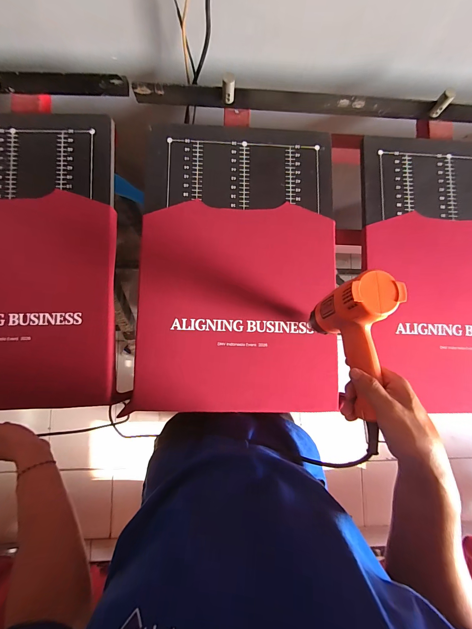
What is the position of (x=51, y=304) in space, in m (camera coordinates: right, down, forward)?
(-0.367, -0.020, 0.548)

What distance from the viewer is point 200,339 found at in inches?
21.66

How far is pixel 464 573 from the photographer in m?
0.31

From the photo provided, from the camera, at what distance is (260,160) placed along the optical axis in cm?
59.7

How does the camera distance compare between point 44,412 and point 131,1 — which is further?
point 44,412

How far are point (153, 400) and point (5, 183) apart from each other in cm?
54.3

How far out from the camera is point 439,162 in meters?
0.63

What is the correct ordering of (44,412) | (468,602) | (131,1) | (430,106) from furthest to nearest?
(44,412) → (430,106) → (131,1) → (468,602)

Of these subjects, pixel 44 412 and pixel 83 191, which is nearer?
pixel 83 191

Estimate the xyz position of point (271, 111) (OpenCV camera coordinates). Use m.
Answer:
(0.083, -0.476, 0.646)

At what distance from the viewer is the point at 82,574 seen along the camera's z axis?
1.241 ft

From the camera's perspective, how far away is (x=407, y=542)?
0.33m

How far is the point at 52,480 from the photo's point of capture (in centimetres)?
44.7

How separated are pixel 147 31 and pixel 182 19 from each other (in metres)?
0.11

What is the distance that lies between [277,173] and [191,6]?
12.17 inches

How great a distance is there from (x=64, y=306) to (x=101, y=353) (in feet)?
0.41

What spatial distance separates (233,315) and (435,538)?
443 mm

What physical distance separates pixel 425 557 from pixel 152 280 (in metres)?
0.57

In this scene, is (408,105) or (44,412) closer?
(408,105)

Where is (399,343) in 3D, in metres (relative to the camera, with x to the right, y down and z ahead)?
(0.346, 0.060, 0.583)

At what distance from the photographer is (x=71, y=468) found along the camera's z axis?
4.390ft

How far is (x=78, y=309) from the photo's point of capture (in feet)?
1.80

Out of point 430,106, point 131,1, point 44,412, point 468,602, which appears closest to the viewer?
point 468,602
